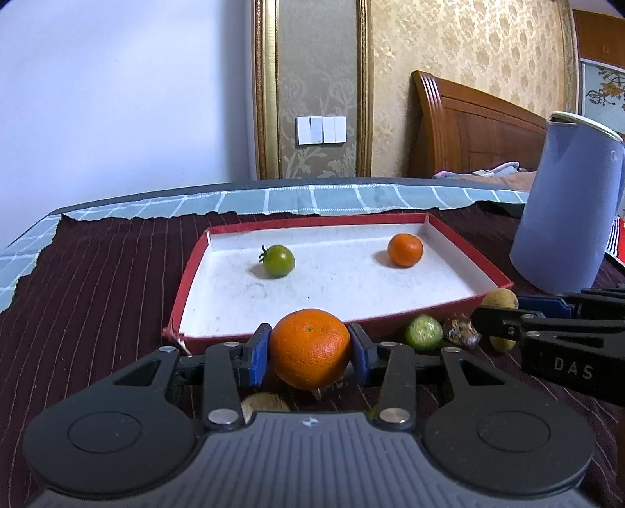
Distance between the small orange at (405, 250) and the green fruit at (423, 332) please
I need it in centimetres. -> 13.1 centimetres
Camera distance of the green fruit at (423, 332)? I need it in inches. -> 8.5 inches
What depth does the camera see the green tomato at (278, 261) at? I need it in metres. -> 0.310 metres
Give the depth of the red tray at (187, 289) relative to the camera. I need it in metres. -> 0.262 metres
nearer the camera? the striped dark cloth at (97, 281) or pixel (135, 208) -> the striped dark cloth at (97, 281)
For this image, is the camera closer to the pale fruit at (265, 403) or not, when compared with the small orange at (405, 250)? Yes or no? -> yes
